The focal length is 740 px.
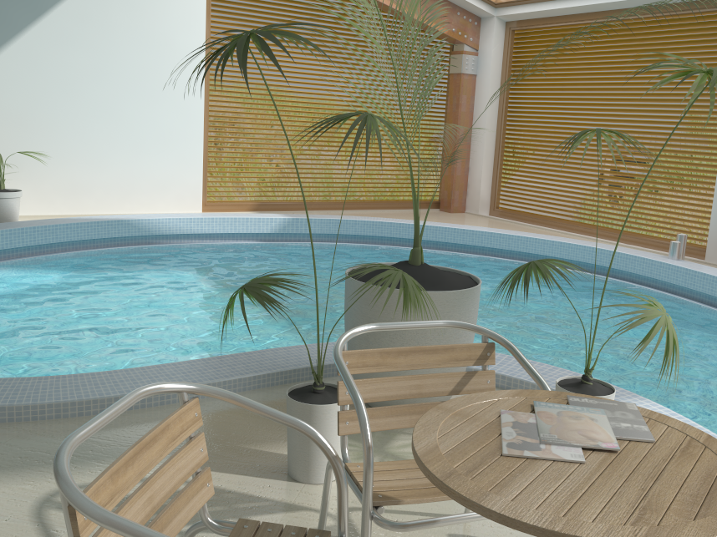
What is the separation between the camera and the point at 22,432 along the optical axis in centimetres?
317

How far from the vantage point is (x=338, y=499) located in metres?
1.84

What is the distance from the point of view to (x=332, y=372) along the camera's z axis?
4009 mm

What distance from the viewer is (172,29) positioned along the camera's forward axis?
30.6 ft

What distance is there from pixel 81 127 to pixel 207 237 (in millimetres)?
1980

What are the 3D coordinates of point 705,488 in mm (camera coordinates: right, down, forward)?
(662, 421, 1399)

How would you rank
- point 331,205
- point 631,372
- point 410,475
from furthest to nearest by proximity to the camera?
point 331,205, point 631,372, point 410,475

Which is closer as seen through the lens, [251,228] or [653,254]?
[653,254]

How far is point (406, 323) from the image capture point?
7.89 feet

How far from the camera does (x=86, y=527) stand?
4.45ft

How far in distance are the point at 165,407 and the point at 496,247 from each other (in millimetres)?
6545

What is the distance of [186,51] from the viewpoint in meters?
9.47

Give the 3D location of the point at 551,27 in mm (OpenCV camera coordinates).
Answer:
(2859, -3572, 10823)

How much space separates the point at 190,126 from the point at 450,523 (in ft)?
27.8

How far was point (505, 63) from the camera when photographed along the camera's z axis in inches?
444

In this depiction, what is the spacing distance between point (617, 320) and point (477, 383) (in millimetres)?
4623

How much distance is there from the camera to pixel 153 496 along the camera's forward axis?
5.31ft

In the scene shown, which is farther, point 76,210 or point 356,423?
point 76,210

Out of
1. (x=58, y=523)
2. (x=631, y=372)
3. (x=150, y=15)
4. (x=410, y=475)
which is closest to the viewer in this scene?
(x=410, y=475)

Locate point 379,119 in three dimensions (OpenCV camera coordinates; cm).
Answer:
(7, -51, 250)

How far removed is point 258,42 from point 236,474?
1.61 m

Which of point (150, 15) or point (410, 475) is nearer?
point (410, 475)

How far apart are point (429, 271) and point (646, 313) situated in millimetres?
1051
